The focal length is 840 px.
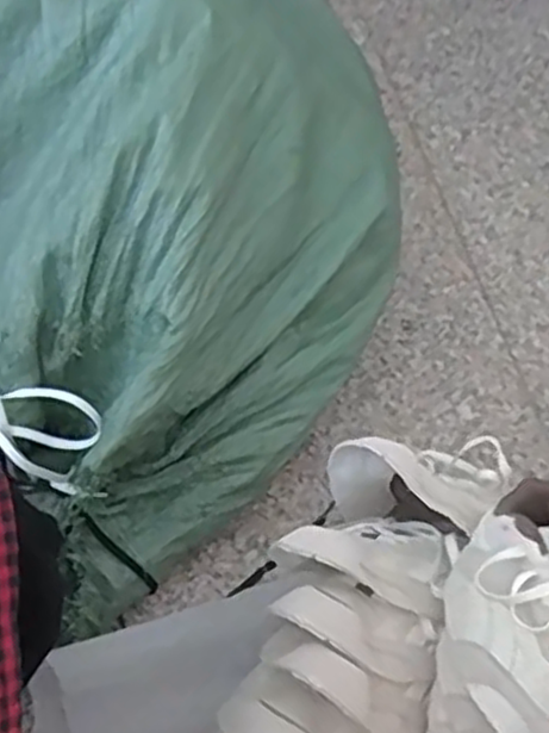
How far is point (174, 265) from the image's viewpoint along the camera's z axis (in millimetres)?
679

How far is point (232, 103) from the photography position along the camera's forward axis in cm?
69.7

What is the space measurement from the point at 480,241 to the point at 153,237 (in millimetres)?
503

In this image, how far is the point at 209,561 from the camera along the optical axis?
30.81 inches

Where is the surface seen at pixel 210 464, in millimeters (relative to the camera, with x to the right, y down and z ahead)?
(-60, 90, 750)

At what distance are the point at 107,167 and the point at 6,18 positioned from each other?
0.504ft

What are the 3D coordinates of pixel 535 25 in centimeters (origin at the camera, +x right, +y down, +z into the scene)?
(34.0, -44.4, 127.7)

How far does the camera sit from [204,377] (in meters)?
0.71

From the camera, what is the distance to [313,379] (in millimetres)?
784

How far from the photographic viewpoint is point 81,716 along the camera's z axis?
64.6 centimetres

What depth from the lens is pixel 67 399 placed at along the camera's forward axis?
2.341ft

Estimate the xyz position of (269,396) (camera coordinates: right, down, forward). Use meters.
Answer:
(-0.007, 0.030, 0.769)

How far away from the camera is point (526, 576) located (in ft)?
1.84

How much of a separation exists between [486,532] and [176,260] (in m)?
0.31

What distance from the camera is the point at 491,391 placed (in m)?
0.94
